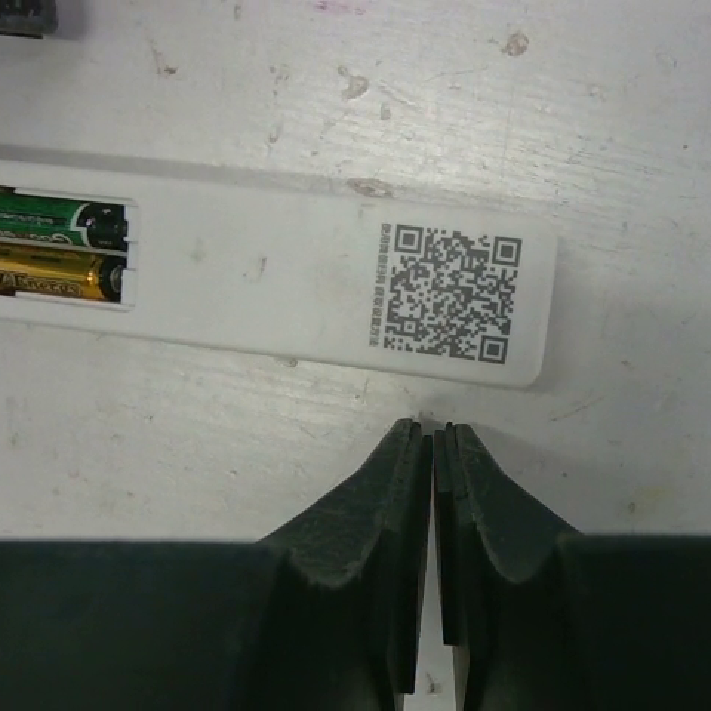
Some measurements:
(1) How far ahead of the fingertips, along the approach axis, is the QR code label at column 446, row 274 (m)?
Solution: Around 0.013 m.
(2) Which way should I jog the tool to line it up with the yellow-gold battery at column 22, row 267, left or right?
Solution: Left.
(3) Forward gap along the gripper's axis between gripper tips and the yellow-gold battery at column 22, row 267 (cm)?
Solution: Around 2.3 cm.
